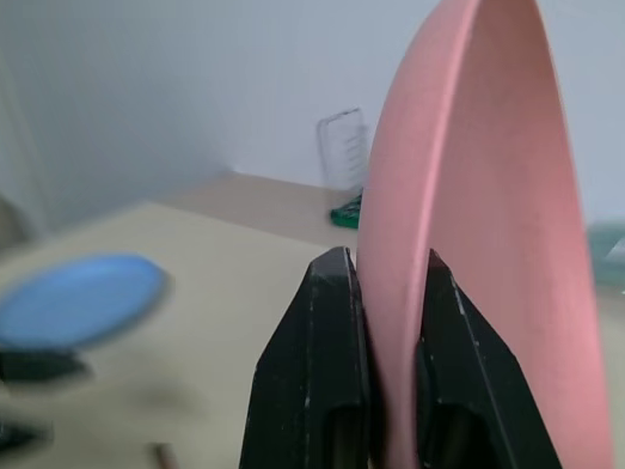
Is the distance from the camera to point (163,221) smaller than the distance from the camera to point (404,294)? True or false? False
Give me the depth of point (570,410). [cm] 18.2
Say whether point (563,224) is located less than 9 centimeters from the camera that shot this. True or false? False
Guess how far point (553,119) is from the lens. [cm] 18.3
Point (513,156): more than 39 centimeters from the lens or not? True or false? False
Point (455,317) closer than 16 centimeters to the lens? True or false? True
